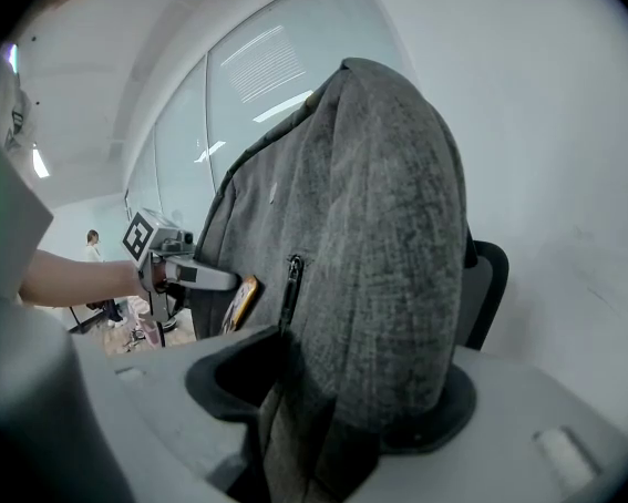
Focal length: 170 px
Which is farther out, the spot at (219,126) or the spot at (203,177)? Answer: The spot at (203,177).
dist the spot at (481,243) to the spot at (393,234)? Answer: 45.9 cm.
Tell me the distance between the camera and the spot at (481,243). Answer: 31.3 cm.
